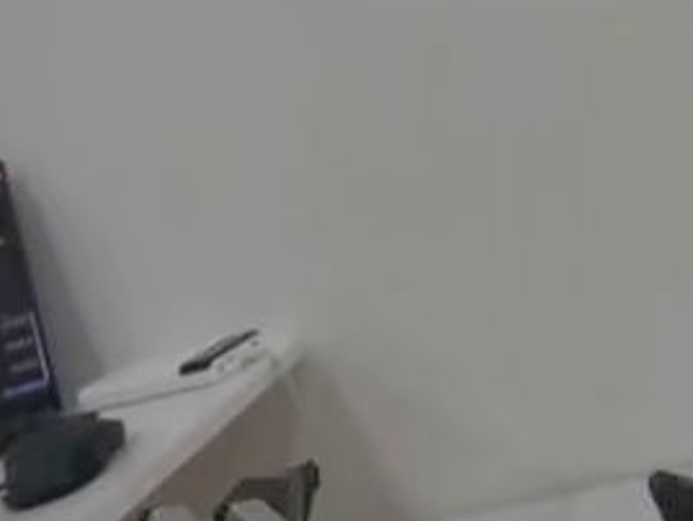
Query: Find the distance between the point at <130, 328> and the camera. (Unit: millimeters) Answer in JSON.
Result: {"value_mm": 883}
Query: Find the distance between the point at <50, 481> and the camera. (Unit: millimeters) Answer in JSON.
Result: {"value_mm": 579}
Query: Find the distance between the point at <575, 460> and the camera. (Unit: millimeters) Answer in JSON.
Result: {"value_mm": 747}
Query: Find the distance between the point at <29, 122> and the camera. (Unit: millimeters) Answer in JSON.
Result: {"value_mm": 879}
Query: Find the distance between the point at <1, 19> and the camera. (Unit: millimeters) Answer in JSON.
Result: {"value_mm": 869}
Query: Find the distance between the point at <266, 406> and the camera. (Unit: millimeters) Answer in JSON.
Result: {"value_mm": 845}
